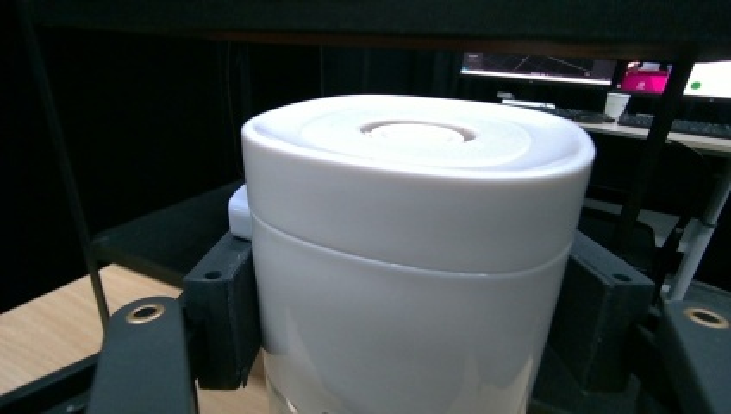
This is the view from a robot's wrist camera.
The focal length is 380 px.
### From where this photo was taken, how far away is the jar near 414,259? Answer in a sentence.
The jar near 414,259 sits about 2.2 in away.

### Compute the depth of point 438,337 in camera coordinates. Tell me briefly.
Around 2.4 in.

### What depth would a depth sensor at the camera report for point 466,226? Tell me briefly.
2.1 in or so.

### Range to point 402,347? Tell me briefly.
Maybe 2.5 in.

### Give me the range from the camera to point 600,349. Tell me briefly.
Looks like 2.8 in.

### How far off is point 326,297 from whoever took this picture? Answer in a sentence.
I'd say 2.5 in.

